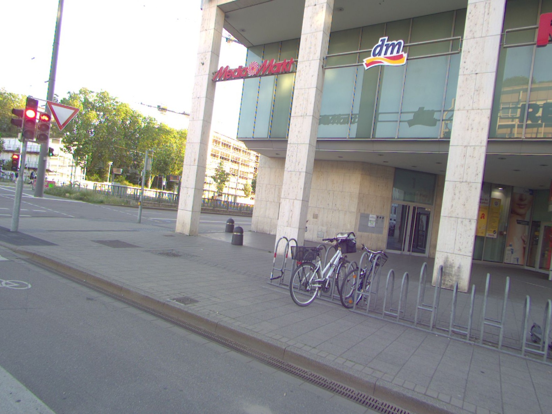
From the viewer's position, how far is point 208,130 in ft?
47.2

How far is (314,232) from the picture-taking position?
1773cm

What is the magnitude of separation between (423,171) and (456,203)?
347 inches

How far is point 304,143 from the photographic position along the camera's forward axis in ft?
37.4

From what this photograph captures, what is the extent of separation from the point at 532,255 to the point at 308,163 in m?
14.9

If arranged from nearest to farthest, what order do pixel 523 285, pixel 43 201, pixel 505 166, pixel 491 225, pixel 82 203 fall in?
pixel 523 285, pixel 505 166, pixel 491 225, pixel 43 201, pixel 82 203

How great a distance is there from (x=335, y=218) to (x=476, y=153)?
901 cm

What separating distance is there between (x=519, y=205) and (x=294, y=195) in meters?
13.9

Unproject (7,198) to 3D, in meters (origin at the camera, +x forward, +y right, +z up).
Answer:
(19.29, -14.90, 0.42)

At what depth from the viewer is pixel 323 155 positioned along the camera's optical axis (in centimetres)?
1632

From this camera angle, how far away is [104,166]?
262 feet

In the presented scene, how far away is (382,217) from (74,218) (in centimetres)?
1444

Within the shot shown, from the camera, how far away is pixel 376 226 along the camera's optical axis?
55.2ft

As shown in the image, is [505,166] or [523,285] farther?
[505,166]

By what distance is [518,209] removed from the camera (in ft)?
58.5

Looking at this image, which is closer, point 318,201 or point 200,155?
point 200,155

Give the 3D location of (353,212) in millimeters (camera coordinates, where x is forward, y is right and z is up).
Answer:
(16778, 3840, -246)

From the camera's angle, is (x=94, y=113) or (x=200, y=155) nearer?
(x=200, y=155)

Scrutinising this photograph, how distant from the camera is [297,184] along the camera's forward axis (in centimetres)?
1147

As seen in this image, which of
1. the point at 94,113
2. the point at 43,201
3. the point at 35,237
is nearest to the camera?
the point at 35,237

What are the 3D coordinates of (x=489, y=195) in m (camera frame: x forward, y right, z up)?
(17.51, 11.17, 0.58)

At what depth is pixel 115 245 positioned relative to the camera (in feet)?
31.8

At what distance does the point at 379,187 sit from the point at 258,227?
6.94 metres
